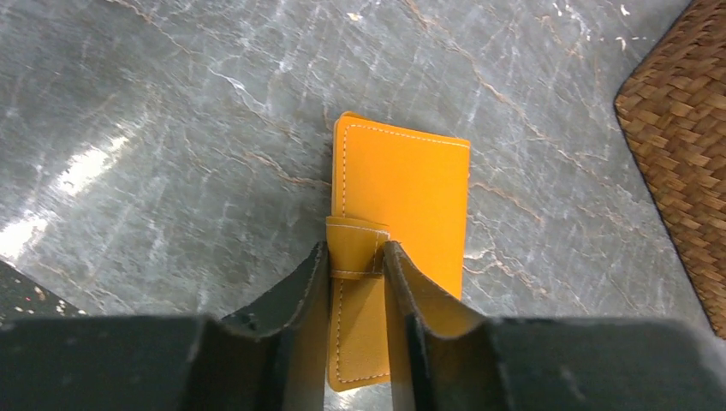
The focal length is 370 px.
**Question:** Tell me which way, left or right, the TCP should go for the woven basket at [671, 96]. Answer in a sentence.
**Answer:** To grasp the woven basket at [671, 96], the jaws have to slide right.

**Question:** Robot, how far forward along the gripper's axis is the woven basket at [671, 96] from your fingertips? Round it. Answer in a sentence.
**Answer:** The approach depth from the fingertips to the woven basket at [671, 96] is about 0.12 m.

